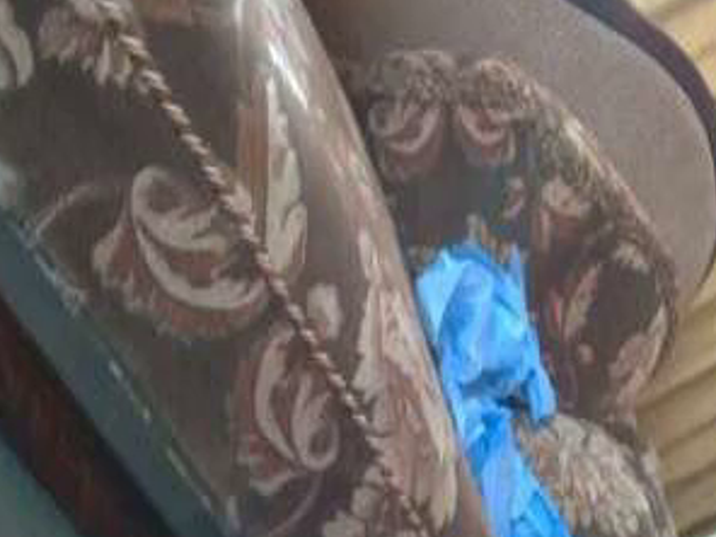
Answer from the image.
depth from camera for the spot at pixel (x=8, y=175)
Looks like 64.5 cm.
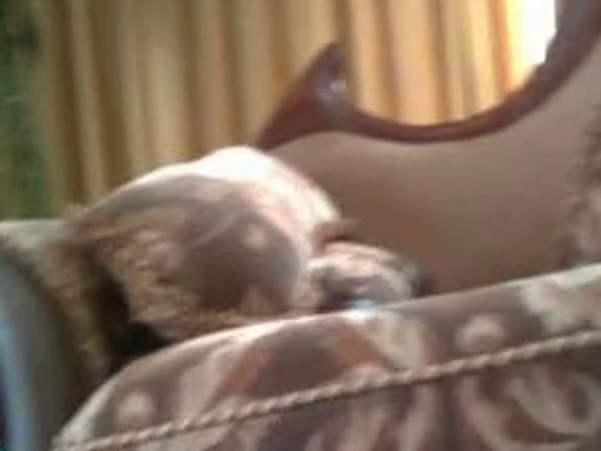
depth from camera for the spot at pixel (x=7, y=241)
Looks like 86.7 cm.
